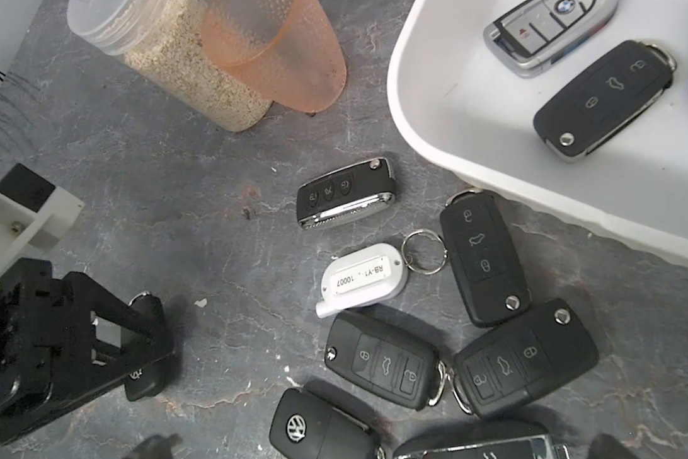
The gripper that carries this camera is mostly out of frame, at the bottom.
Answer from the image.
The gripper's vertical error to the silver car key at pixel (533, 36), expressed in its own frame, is 0.060 meters up.
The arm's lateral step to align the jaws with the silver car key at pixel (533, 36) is 0.084 meters to the right.
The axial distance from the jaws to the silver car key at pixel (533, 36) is 0.192 meters.
